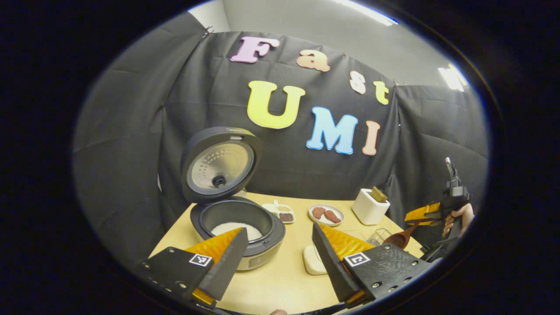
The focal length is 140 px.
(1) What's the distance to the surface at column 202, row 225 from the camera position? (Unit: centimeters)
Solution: Around 29 centimeters.
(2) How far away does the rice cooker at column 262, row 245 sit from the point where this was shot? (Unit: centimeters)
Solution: About 29 centimeters from the camera.
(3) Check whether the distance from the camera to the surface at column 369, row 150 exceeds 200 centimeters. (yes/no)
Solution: No
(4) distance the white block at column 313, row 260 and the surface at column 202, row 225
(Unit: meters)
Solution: 0.37 meters or so.
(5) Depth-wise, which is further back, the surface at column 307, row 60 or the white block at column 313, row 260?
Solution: The surface at column 307, row 60, I'd say.
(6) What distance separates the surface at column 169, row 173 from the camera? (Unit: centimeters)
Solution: About 72 centimeters.
